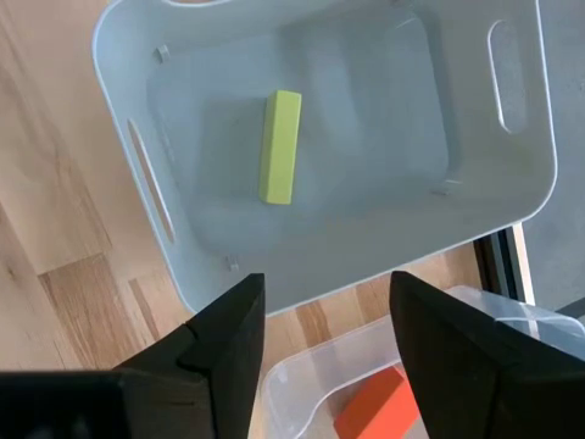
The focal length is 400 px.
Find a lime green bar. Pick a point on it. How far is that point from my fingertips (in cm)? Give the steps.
Where the fingertips would meet: at (333, 288), depth ≈ 10.9 cm
Lime green bar: at (280, 145), depth ≈ 21.9 cm
Forward = object depth - fingertip depth = 21.9 - 10.9 = 11.0 cm
Right of the fingertips ≈ -1.8 cm
Down from the fingertips ≈ -6.0 cm
Straight-line distance = √(forward² + right² + down²) = √(11.0² + (-1.8)² + (-6.0)²) = 12.7 cm
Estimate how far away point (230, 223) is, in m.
0.249
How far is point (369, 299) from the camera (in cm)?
28.3
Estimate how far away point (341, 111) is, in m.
0.253
